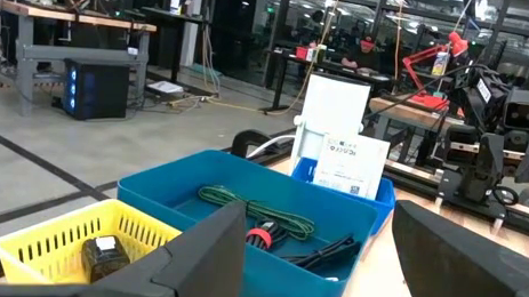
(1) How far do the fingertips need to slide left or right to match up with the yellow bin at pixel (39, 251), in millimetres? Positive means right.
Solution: -213
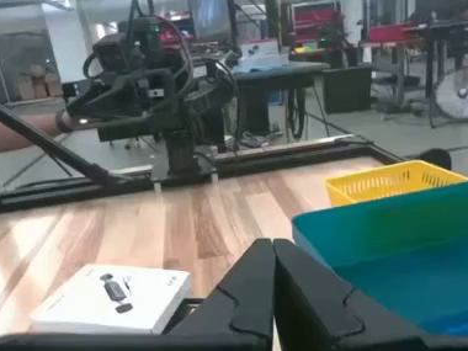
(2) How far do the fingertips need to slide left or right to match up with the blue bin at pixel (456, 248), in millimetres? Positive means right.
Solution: 236
